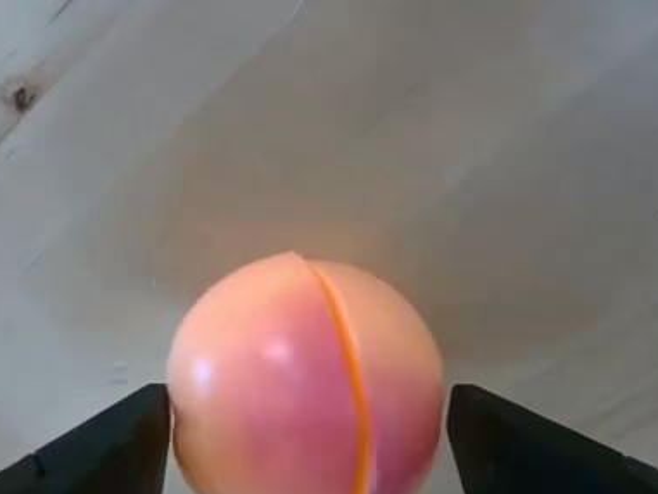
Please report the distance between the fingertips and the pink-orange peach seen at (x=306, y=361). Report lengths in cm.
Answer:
2
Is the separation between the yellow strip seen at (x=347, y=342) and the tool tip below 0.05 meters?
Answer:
yes
